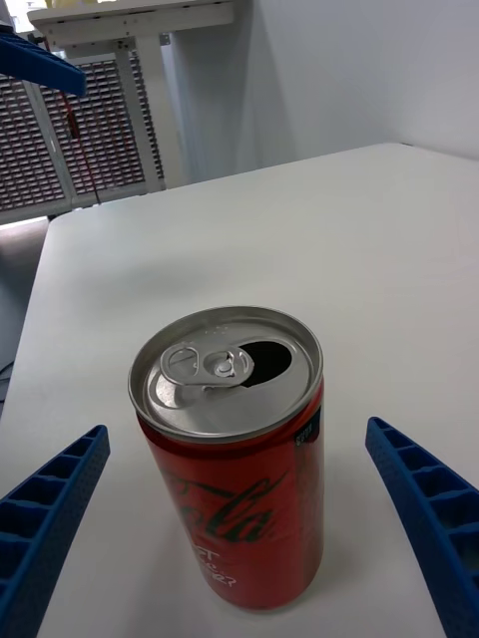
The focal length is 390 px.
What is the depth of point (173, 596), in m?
0.15
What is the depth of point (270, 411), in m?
0.09
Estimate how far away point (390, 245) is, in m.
0.37
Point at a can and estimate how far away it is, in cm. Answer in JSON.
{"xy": [235, 424], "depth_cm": 8.9}
